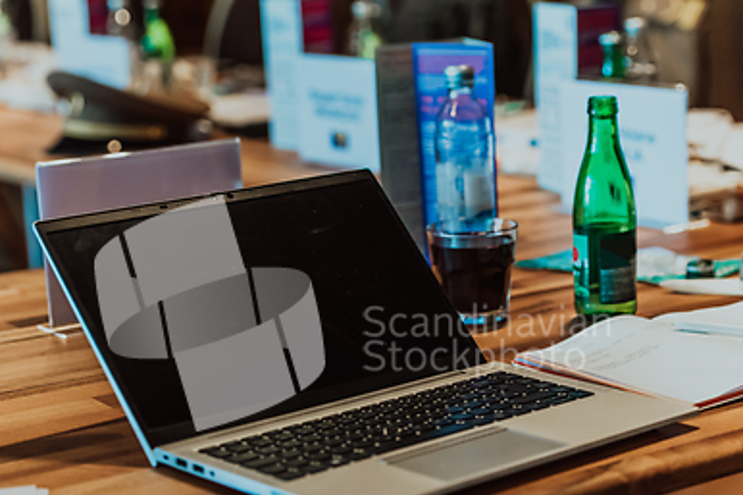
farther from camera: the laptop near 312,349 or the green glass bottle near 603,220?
The green glass bottle is further.
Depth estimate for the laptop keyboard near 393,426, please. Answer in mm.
About 1153 mm.
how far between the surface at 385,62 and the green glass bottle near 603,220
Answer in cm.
About 24.6 cm.
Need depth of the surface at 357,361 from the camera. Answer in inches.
48.7 in from the camera.
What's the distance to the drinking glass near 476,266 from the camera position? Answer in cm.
Estimated at 140.4 cm.
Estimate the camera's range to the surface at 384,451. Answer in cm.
That's 111.4 cm.
